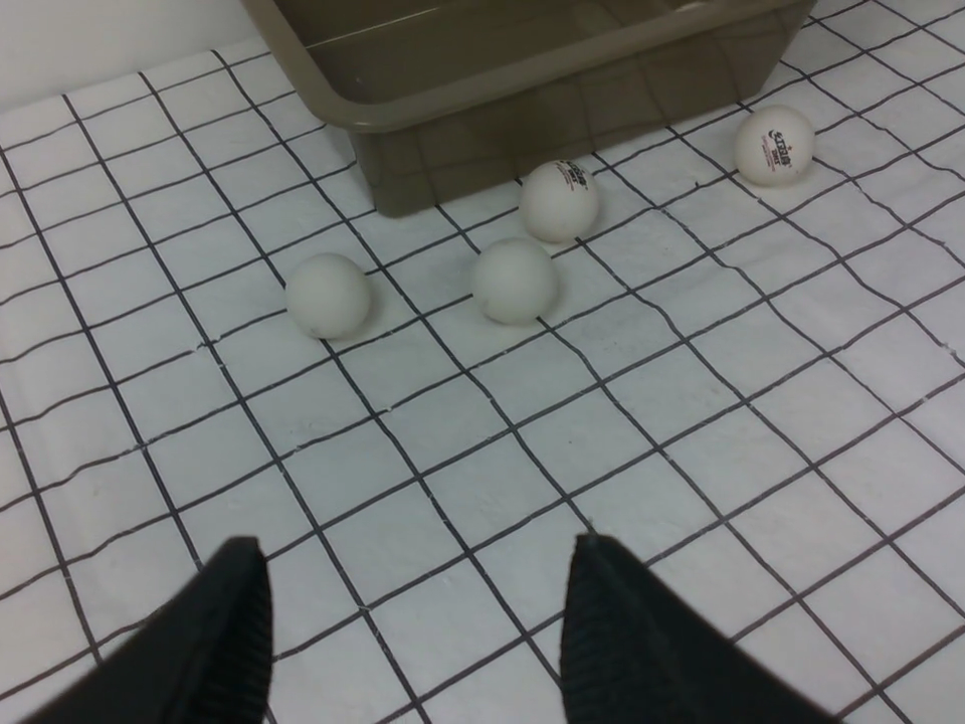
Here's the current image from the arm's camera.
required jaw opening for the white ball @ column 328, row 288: 39 millimeters
